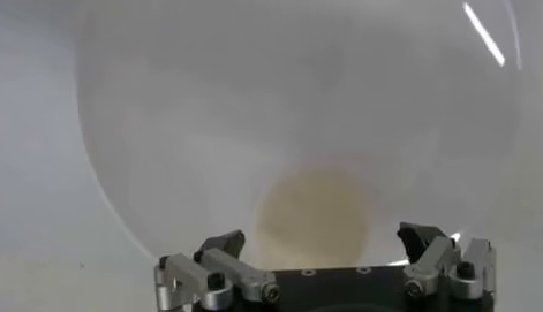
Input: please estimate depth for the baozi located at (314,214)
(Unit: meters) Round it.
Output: roughly 0.29 meters
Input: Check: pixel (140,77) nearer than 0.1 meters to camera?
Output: no
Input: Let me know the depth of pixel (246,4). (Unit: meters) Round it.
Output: roughly 0.27 meters
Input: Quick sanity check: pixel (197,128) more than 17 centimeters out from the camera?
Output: yes
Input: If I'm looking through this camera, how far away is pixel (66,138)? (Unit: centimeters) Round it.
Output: roughly 27 centimeters
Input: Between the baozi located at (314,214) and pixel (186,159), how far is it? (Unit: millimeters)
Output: roughly 104 millimeters
